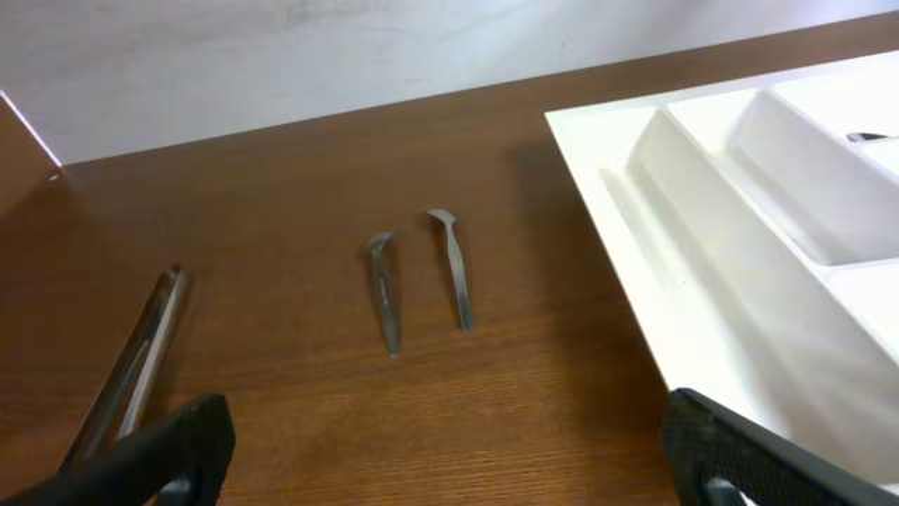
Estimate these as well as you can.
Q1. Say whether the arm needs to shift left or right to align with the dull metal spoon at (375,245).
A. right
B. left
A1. B

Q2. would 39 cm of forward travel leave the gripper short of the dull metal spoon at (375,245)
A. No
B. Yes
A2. A

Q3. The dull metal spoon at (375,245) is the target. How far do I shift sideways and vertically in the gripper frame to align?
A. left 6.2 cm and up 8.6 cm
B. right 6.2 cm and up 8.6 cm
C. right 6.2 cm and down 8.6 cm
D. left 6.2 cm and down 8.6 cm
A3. D

